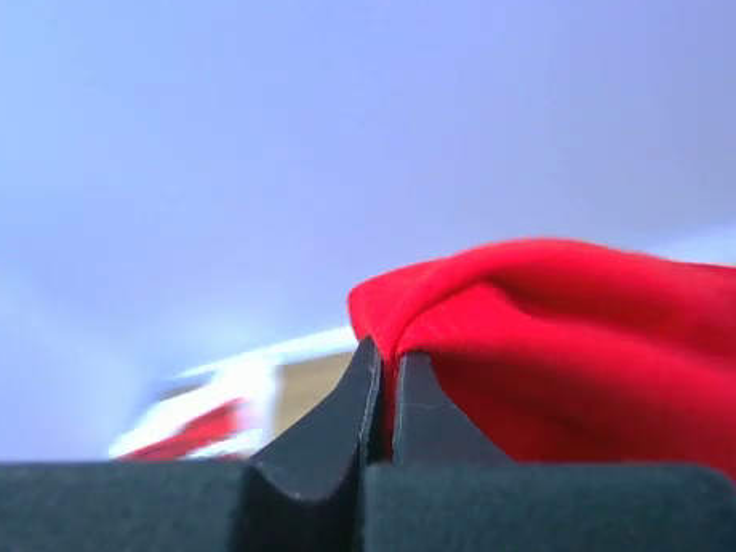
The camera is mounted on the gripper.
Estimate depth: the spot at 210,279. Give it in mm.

Looking through the camera, the spot at 210,279 is about 918mm away.

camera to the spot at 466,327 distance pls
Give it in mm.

The range from the camera to the spot at 466,327 is 141mm.

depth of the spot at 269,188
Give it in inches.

The distance between the lens and the spot at 269,188 is 29.3in.

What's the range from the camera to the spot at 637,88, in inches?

From the viewpoint of this photo, the spot at 637,88 is 22.0in away.

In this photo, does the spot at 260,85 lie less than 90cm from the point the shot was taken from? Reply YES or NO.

YES

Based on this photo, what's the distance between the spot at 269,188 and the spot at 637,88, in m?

Measured in 3D, the distance from the spot at 269,188 to the spot at 637,88 is 0.414m.

